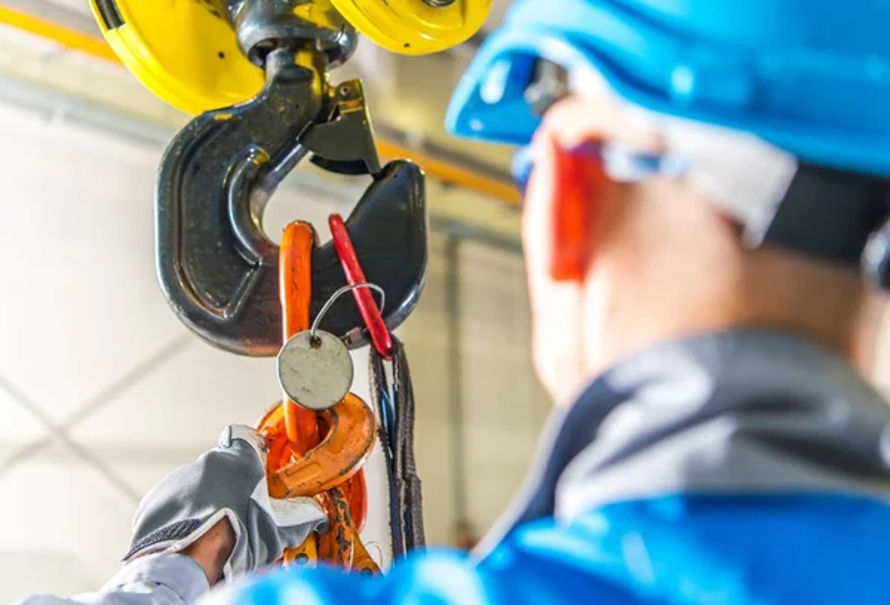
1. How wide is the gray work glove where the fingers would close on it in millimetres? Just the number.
112
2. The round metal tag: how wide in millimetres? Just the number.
57
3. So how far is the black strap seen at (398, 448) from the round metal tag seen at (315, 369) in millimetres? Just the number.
88
